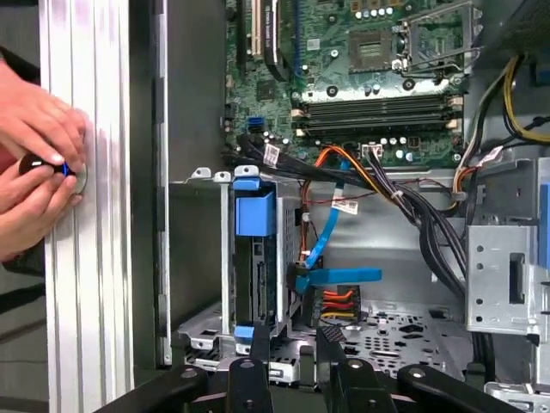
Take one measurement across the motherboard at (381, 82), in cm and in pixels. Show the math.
Physical span ≈ 24.6 cm
Endpoints: (226, 79), (466, 84)
Span in pixels = √((466 − 226)² + (84 − 79)²) = 240 px
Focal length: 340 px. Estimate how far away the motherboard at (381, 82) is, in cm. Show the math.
Depth = focal length × physical span ÷ span in pixels = 340 × 24.6 ÷ 240 = 34.9 cm
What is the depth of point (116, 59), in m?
0.451
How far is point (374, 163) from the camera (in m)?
0.302
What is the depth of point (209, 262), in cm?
35.0
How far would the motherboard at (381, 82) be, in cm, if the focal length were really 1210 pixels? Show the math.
Depth = focal length × physical span ÷ span in pixels = 1210 × 24.6 ÷ 240 = 124.0 cm
